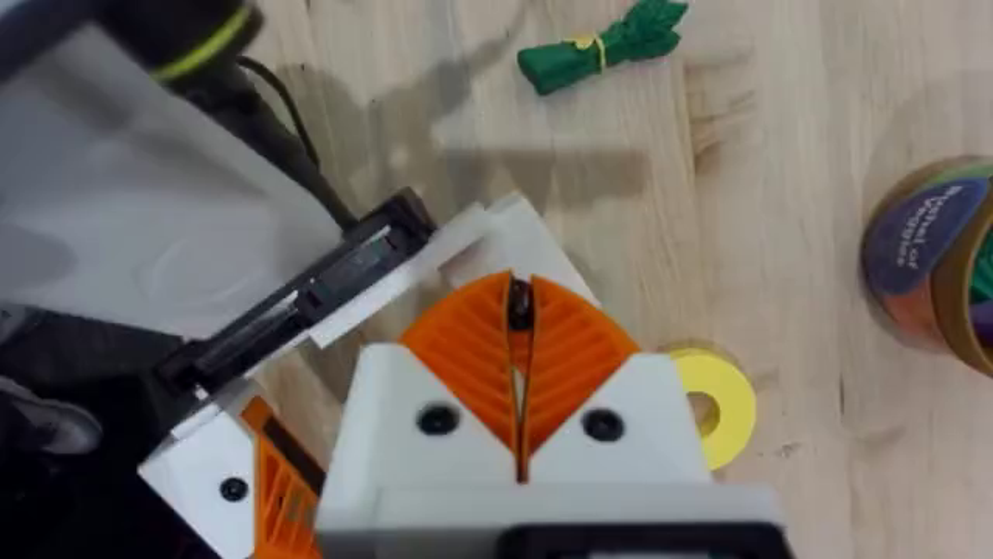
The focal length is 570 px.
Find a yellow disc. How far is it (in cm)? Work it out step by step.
Position in the image: (711, 378)
Endpoints: (704, 350), (739, 452)
Size in pixels = √((739 − 704)² + (452 − 350)²) = 108 px
Physical size ≈ 7.9 cm
Depth = focal length × physical size / size in pixels = 570 × 7.9 / 108 = 41.7 cm
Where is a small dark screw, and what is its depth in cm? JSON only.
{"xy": [601, 420], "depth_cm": 13.5}
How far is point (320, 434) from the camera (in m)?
0.399
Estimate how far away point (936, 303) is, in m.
0.320
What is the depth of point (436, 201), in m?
0.373
